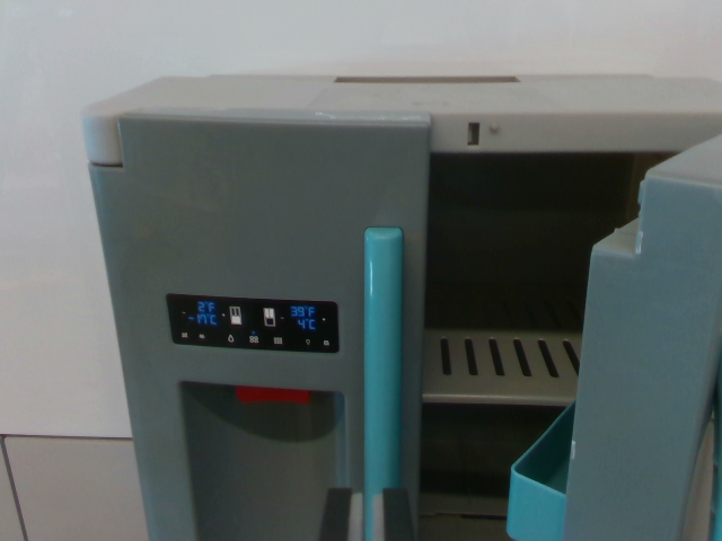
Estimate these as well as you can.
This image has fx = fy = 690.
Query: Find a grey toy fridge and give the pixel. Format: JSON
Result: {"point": [260, 203]}
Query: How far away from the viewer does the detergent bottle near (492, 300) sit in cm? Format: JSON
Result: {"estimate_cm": null}
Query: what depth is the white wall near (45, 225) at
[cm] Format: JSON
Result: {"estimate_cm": 54.3}
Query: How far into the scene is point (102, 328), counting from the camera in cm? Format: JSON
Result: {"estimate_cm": 57.4}
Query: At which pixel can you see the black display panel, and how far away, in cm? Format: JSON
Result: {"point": [253, 324], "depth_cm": 33.0}
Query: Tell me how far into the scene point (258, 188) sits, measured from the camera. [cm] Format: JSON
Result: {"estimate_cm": 30.3}
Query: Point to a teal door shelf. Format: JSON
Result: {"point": [540, 485]}
